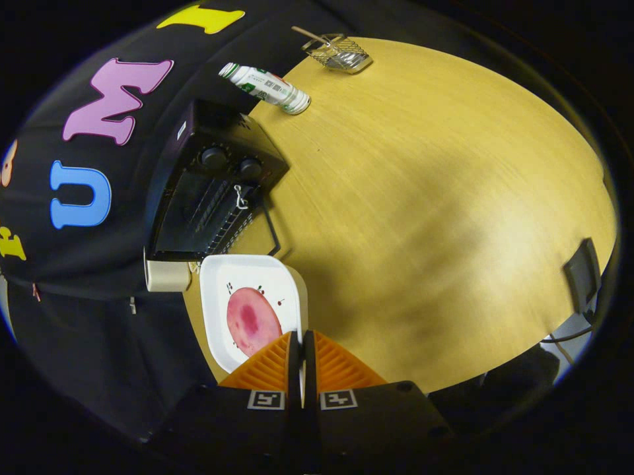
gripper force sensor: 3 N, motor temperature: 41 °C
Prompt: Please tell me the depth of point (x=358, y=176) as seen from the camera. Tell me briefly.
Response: Depth: 11.1 inches.

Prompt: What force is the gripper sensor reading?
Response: 3 N

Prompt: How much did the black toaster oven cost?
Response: I can't tell its price from the photo.

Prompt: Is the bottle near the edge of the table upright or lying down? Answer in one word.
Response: Lying

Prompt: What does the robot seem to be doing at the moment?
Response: Gripping or moving a white tray

